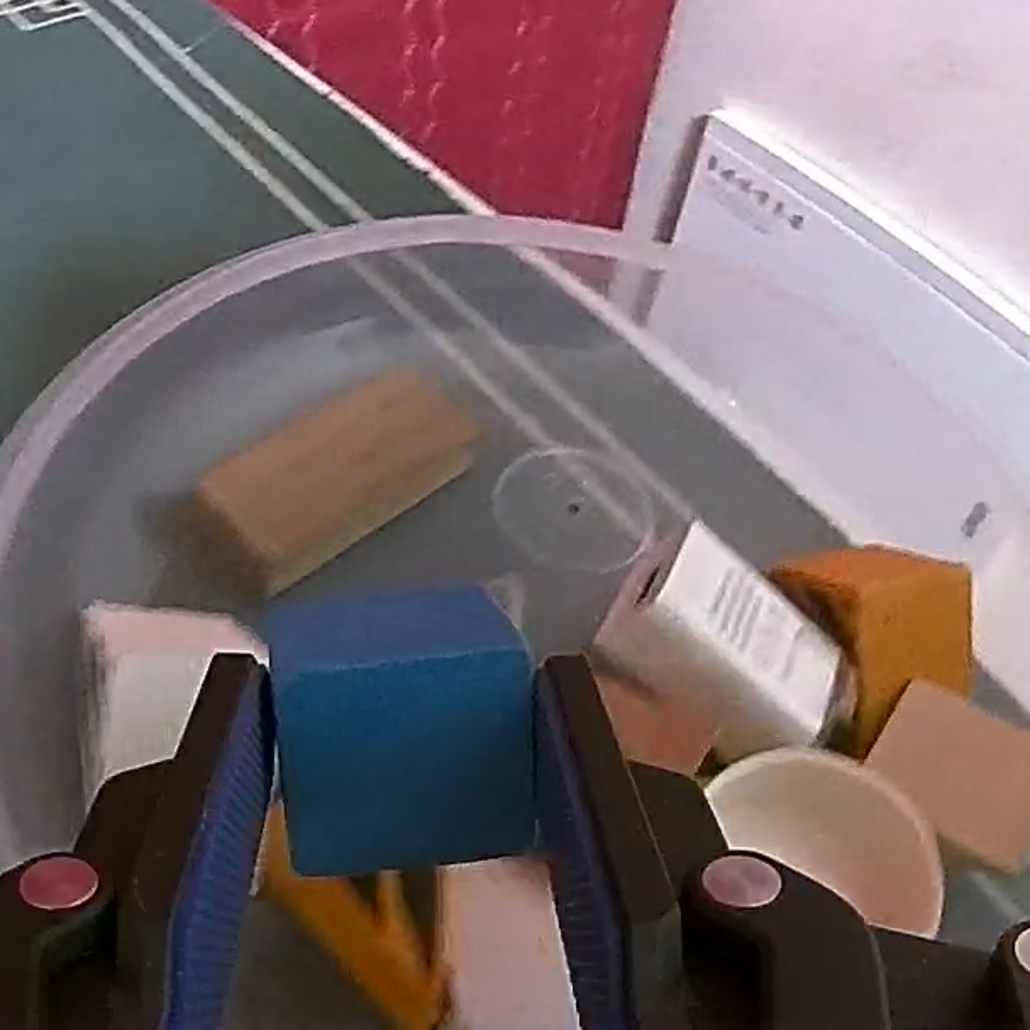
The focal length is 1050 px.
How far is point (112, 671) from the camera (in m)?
0.154
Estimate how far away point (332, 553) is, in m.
0.216
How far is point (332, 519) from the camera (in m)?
0.214
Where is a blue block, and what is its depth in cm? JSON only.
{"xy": [398, 700], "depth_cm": 10.9}
